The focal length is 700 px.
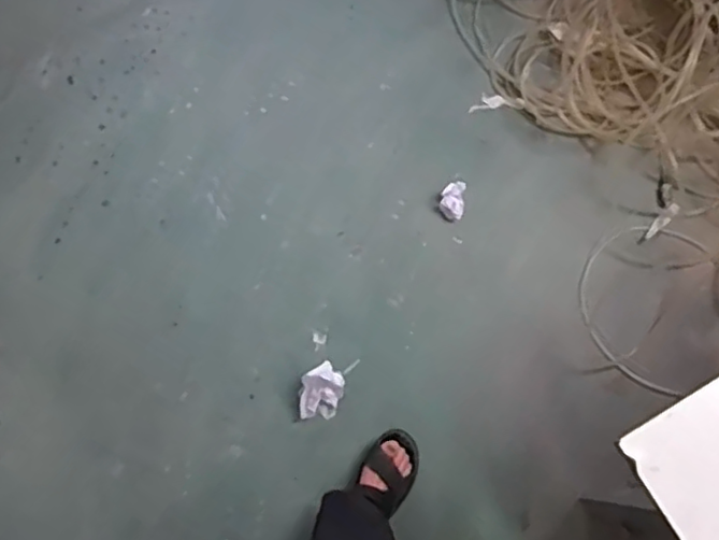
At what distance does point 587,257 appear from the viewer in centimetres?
148.7

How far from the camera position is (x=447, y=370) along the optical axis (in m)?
1.458

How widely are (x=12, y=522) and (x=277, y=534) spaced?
0.573 meters

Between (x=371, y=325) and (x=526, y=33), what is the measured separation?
0.792m

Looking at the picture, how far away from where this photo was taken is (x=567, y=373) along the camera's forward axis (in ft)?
4.738

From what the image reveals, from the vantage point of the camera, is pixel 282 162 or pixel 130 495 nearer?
pixel 130 495

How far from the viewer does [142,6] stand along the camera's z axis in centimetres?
174.0

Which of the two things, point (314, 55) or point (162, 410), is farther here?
point (314, 55)

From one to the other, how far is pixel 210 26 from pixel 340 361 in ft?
2.913

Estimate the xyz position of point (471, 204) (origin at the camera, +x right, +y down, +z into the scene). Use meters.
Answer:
(0.248, -0.144, 1.551)

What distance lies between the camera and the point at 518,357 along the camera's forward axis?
145.7 cm

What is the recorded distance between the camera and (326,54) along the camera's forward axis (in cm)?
167.7

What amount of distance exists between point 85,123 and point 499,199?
3.184 feet

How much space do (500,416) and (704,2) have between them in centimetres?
100.3

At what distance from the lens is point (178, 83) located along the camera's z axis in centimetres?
170.7

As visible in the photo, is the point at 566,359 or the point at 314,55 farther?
the point at 314,55

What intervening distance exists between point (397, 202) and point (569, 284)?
41.5 cm

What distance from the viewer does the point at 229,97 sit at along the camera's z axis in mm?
1682

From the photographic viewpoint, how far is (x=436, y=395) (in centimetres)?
144.3

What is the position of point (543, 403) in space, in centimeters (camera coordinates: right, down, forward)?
(38.1, 27.7, 144.3)

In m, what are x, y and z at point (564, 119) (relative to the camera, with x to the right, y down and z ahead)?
(0.463, -0.338, 1.569)
